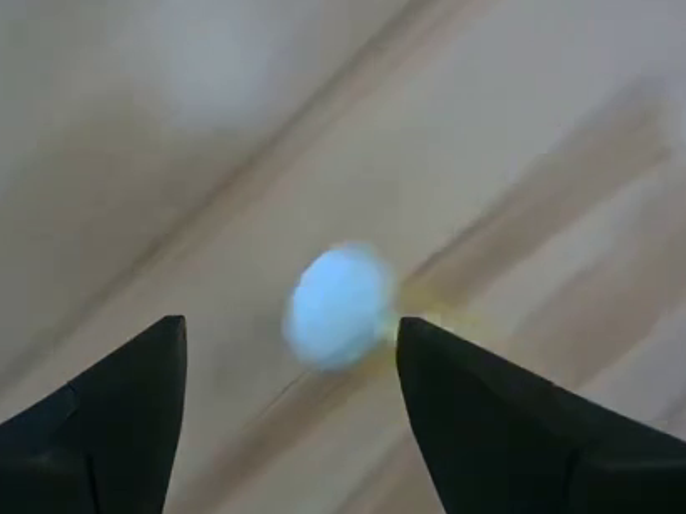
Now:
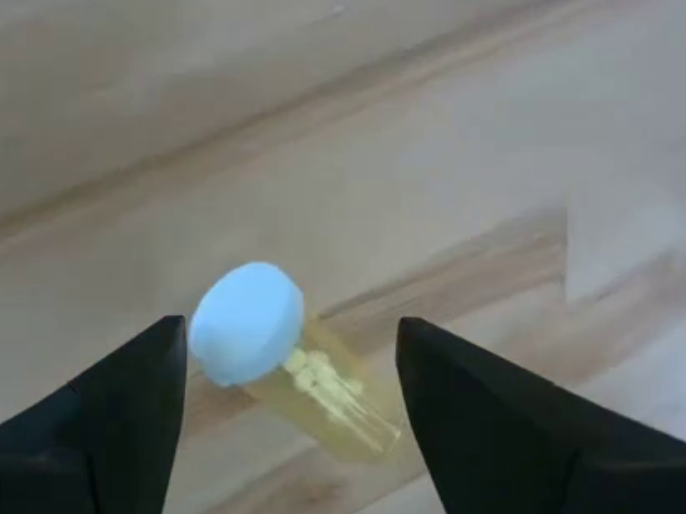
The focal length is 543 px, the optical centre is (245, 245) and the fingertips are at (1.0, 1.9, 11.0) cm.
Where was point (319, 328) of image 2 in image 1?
[415, 287]
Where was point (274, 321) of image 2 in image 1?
[358, 301]
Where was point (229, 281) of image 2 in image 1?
[312, 273]
